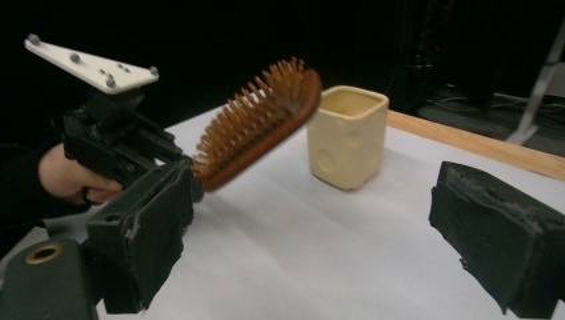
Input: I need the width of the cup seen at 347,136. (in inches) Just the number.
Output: 3.9
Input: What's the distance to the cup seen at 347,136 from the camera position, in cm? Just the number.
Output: 32.6
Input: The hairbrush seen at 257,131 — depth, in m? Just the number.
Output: 0.202
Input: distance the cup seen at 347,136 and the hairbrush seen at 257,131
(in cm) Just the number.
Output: 15.4
